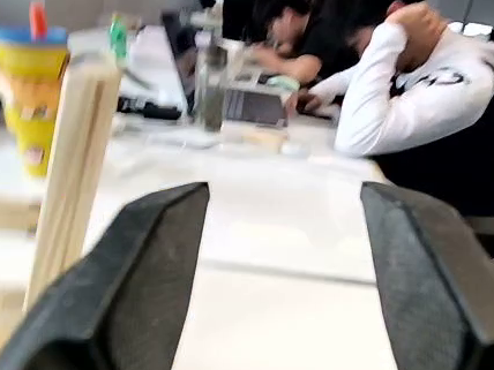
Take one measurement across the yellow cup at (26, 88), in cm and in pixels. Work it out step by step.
Real size ≈ 17.9 cm
Edge pixels: (24, 167), (29, 32)
Size in the image = √((29 - 24)² + (167 - 32)²) = 135 px
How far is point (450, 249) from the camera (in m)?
0.062
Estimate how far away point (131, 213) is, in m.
0.070
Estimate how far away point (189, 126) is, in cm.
77.6
